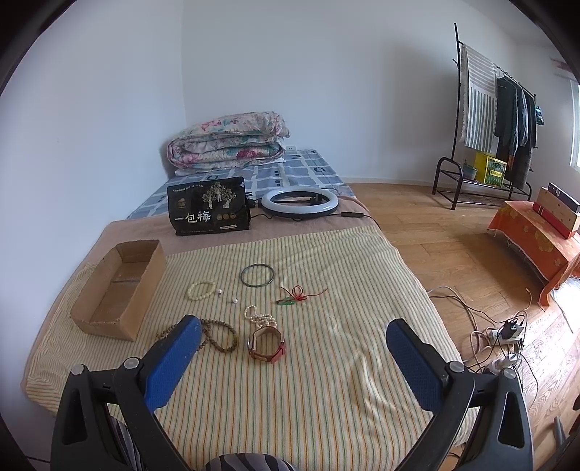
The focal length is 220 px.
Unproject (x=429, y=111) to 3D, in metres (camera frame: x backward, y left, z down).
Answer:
(-1.435, -1.252, -1.280)

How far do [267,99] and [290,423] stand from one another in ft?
5.973

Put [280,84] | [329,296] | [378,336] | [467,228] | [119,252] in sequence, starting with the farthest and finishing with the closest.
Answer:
1. [280,84]
2. [467,228]
3. [119,252]
4. [329,296]
5. [378,336]

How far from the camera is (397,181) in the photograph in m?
1.872

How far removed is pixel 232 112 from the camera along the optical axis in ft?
4.692

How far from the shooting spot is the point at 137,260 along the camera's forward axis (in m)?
0.494

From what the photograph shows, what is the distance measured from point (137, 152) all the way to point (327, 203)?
0.982m

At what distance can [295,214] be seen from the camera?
2.063ft

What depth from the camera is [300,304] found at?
0.393 m

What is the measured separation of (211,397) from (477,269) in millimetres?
1279

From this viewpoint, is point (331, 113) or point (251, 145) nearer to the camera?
point (251, 145)

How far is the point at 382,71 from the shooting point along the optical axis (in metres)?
1.257

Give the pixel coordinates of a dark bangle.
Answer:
(256, 276)

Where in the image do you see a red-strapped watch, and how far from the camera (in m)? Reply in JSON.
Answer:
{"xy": [267, 344], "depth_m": 0.331}

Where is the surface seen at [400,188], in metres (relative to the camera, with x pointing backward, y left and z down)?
(-1.778, -0.969, -0.571)

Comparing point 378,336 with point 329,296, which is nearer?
point 378,336

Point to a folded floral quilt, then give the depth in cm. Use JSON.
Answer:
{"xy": [228, 145], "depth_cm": 116.4}

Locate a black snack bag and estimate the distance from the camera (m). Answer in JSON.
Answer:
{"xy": [209, 211], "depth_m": 0.582}

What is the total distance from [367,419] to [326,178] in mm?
988

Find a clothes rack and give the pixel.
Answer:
[457,90]

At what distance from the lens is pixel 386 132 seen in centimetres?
159.2

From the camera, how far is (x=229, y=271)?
469mm

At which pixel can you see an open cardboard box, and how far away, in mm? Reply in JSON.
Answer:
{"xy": [120, 286], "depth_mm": 420}
